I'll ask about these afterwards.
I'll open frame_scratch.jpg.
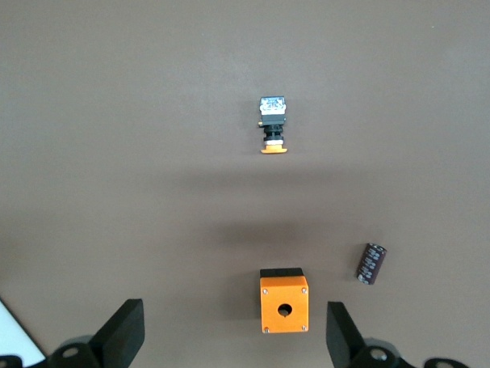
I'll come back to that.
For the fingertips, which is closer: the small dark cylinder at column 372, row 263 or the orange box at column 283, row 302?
the orange box
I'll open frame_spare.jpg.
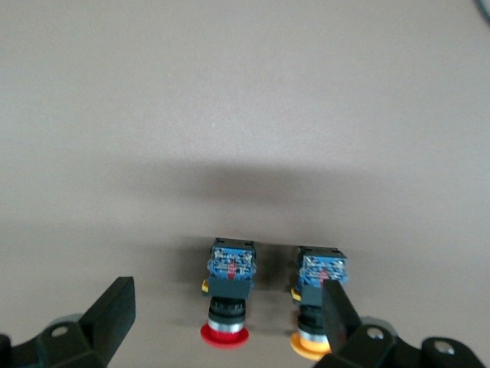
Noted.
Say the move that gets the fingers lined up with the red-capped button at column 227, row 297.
left by 0.7 cm / down by 4.7 cm
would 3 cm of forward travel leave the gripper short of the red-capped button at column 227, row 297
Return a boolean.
true
